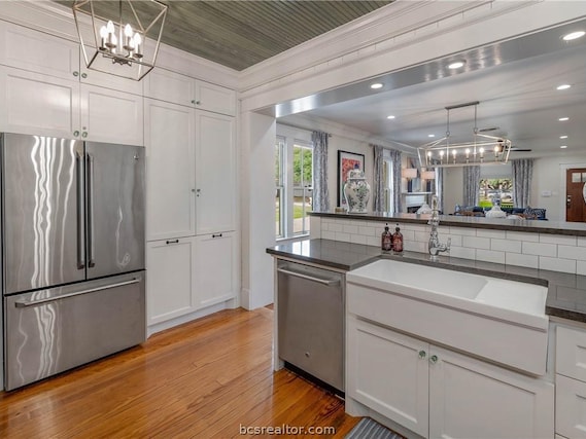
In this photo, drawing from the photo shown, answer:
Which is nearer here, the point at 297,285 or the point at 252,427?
the point at 252,427

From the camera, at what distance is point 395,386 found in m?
1.68

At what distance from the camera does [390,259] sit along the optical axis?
2106 millimetres

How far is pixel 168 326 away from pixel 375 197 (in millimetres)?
5098

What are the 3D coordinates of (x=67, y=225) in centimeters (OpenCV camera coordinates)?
(-163, 5, 225)

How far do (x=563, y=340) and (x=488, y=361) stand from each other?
29cm

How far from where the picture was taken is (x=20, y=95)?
212 centimetres

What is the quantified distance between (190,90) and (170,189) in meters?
1.01

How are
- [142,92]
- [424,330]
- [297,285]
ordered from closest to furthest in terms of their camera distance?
[424,330], [297,285], [142,92]

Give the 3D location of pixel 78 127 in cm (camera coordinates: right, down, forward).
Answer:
(-164, -70, 239)

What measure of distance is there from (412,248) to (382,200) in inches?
200

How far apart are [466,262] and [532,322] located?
708mm

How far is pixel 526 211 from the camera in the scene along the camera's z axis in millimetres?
7900

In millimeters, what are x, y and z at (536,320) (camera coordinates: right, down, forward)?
(905, 377, 1194)

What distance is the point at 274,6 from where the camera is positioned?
2.26m

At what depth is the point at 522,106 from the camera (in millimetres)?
4533

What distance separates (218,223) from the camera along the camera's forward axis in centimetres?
342

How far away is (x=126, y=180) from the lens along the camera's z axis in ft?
8.40

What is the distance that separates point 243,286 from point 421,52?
2.85 metres

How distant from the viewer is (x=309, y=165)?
5311 mm

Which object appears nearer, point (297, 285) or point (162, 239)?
point (297, 285)

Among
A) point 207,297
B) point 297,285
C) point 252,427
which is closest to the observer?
point 252,427

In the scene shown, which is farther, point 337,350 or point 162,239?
point 162,239
